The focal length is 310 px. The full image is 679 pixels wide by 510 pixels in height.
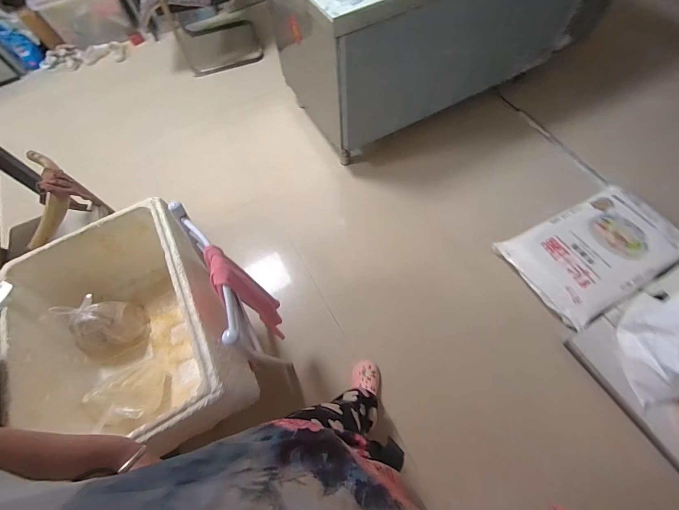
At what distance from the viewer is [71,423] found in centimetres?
78.0

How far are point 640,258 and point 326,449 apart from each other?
1638 millimetres

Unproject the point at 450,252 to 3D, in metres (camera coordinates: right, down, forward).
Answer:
(0.590, -0.012, 1.661)

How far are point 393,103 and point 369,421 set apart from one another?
4.746 feet

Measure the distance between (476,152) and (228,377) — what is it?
1.794 metres

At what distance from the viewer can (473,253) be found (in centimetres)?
161.6

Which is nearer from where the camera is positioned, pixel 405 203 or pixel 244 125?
pixel 405 203

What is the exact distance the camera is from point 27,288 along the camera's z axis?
2.653 ft

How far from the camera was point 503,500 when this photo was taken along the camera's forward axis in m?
1.359

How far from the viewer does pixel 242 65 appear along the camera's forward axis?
7.647ft

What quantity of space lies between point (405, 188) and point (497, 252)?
617mm

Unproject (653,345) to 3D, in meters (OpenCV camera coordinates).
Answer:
(1.120, 0.320, 1.129)

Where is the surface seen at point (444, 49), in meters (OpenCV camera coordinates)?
(0.532, -1.039, 1.552)

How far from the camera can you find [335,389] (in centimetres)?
137.3

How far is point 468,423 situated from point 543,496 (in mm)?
351

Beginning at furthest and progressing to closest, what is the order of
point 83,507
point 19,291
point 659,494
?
point 659,494 → point 19,291 → point 83,507

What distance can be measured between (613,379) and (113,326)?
5.823 ft

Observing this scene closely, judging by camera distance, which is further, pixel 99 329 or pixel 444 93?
pixel 444 93

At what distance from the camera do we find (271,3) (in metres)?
1.631

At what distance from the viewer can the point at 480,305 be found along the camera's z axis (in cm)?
157.5

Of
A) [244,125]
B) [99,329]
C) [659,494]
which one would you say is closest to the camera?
[99,329]

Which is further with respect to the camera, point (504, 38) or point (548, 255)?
point (504, 38)

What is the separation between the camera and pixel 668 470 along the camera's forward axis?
1133 mm
